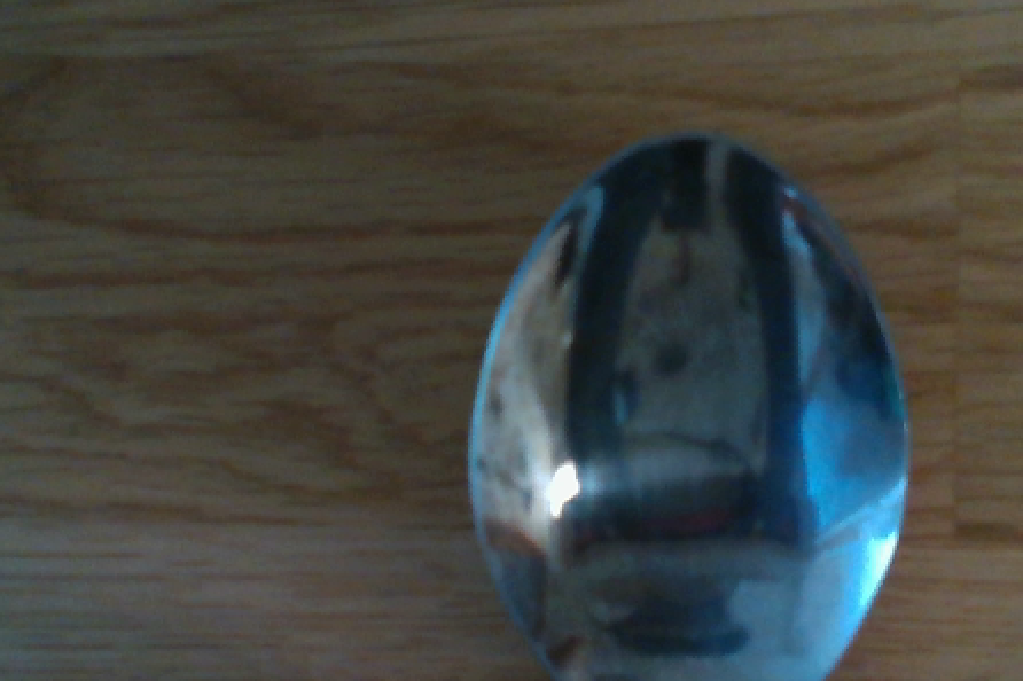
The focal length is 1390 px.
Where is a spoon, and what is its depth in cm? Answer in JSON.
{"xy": [691, 425], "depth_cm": 12.0}
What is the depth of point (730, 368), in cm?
12.0
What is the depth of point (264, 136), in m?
0.15
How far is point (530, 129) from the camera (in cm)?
14.8
